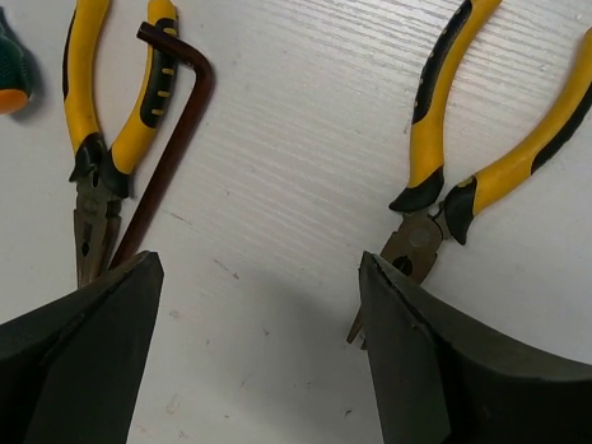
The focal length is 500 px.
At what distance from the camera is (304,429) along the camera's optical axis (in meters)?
0.25

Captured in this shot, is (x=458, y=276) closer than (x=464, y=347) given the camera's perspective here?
No

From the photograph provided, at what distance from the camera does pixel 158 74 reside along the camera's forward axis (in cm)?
22.5

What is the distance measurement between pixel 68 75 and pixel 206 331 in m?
0.14

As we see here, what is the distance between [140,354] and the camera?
0.431 ft

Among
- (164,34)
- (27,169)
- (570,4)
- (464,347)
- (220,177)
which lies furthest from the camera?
(27,169)

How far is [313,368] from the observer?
0.24 m

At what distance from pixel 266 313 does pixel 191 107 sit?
106mm

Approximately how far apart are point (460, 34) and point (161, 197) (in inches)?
6.12

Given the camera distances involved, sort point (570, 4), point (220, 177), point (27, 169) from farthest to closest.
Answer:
point (27, 169), point (220, 177), point (570, 4)

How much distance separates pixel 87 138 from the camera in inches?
9.50

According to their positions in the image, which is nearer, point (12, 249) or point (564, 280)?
point (564, 280)

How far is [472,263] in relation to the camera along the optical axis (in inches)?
8.55

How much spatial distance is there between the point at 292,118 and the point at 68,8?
13.0cm

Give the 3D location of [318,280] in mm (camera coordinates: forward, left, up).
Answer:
(236, -11, -27)

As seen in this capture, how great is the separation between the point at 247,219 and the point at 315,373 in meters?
0.08

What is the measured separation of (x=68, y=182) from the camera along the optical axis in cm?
26.2

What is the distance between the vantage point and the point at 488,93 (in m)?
0.20

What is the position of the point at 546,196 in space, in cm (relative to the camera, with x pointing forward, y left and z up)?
(20.5, -10.2, 1.0)

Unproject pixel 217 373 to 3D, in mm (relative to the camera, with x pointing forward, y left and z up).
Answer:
(260, 41, -79)

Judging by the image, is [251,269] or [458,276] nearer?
[458,276]

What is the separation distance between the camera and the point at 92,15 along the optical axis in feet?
0.76

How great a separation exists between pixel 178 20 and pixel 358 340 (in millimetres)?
173
